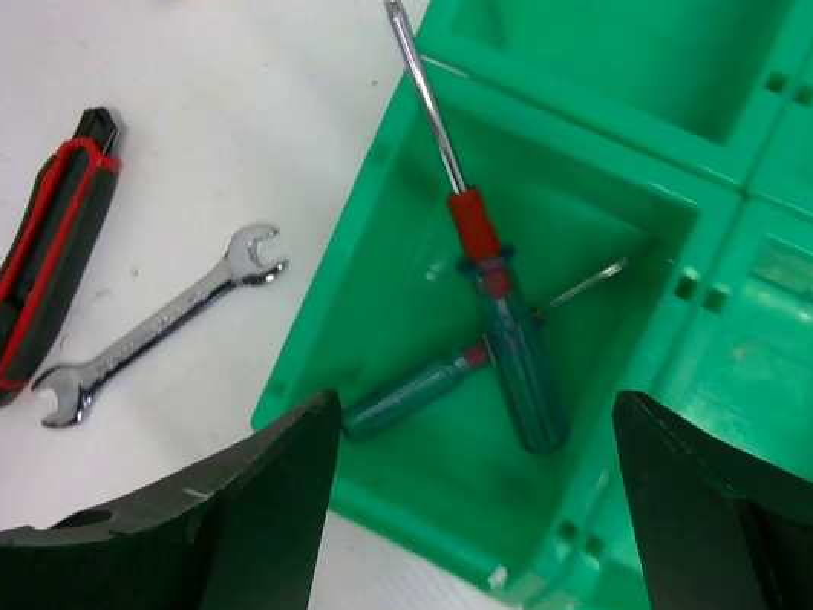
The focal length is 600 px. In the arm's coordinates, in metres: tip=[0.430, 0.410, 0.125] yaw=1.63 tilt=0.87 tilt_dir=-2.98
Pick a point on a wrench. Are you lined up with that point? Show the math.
Wrench: pixel (75, 383)
Going straight down, the gripper lands at: (507, 372)
Gap right in the image: about -0.222 m
Gap up in the image: about -0.008 m
Image right, in the arm's axes = (cos(yaw), sin(yaw)) = (cos(1.63), sin(1.63)) = (-0.059, 0.998)
Image up, in the arm's axes = (-sin(yaw), cos(yaw)) = (-0.998, -0.059)
Move = gap right * image right + gap up * image up = -0.222 * (-0.059, 0.998) + (-0.008) * (-0.998, -0.059) = (0.021, -0.221) m
Goal = tip + move = (0.430, 0.410) + (0.021, -0.221) = (0.451, 0.189) m
Distance to move = sqrt(0.021^2 + (-0.221)^2) = 0.222 m
Lined up (within 0.02 m)? 0.222 >= 0.02, so no
